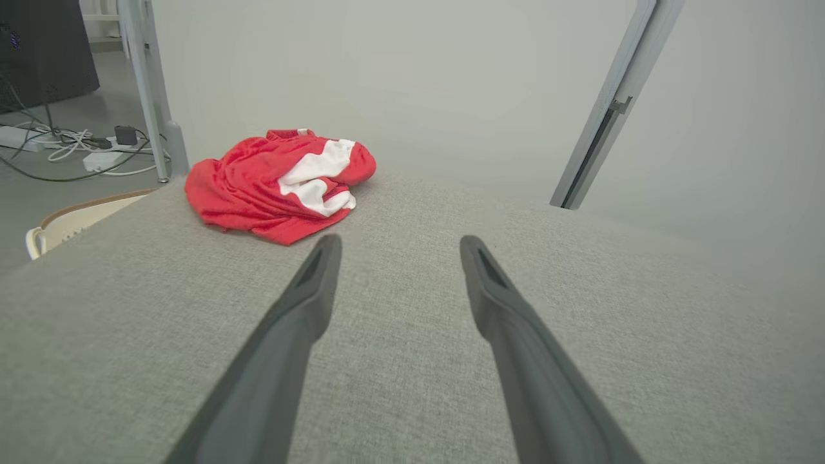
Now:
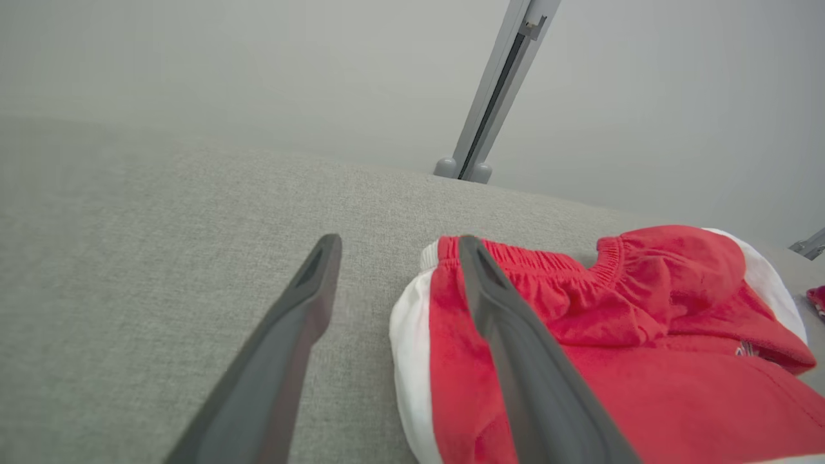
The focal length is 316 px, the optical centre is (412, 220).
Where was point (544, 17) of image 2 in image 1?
[630, 97]
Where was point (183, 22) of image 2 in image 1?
[370, 102]
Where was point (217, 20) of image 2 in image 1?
[392, 101]
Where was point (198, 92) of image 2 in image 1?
[368, 146]
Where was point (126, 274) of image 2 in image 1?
[401, 219]
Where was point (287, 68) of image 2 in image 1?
[431, 132]
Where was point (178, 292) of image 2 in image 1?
[428, 228]
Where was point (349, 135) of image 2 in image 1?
[467, 181]
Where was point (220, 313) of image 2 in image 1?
[451, 239]
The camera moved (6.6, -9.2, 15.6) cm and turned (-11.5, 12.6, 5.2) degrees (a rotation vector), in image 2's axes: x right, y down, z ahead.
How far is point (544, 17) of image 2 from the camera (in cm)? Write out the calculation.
In image 1: (630, 97)
Lens distortion: small
Corrected for the turn = (630, 97) rotated by (11.5, -12.6, -5.2) degrees = (542, 20)
Shift in y = 20 - 17 = 3 px, too small to triangulate
Depth by eye ≈ 47.0 cm
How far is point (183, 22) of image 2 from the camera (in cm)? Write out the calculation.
In image 1: (370, 102)
Lens distortion: too large to triangulate
Depth by eye ≈ 44.0 cm
